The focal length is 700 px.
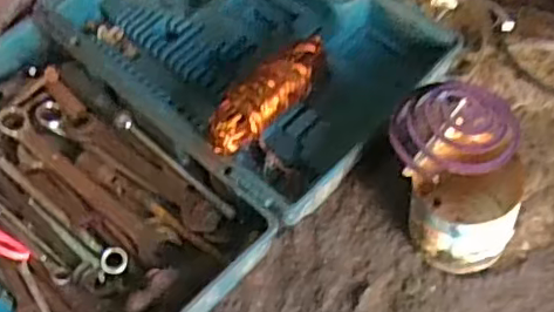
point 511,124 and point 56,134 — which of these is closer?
point 511,124

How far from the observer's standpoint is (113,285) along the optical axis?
70.4 centimetres

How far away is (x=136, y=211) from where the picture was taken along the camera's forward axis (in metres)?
0.75

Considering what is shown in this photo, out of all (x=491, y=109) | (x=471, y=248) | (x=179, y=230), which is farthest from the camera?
(x=179, y=230)

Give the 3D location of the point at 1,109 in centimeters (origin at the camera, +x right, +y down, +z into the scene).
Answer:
(-32.3, -5.4, 80.8)

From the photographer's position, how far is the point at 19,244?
2.354 ft

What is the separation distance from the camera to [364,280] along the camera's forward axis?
2.326ft

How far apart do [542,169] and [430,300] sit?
19.7cm

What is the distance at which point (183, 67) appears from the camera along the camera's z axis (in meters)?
0.83

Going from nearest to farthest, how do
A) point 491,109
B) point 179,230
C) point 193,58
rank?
point 491,109, point 179,230, point 193,58

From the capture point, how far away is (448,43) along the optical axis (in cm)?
77.0

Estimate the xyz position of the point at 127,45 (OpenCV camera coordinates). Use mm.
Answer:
(-184, -136, 852)

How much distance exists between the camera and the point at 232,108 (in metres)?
0.71

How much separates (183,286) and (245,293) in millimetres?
73

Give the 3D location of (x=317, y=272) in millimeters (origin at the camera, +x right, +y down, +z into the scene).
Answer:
(42, 121, 720)

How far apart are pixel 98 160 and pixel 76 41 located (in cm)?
14.1

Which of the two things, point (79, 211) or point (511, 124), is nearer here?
point (511, 124)

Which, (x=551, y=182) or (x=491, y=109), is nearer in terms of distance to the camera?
(x=491, y=109)

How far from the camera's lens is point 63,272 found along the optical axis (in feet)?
2.28

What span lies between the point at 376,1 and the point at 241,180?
0.28 m

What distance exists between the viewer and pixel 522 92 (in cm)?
81.4

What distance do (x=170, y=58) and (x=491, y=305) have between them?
0.46 meters

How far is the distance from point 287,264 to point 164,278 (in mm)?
130
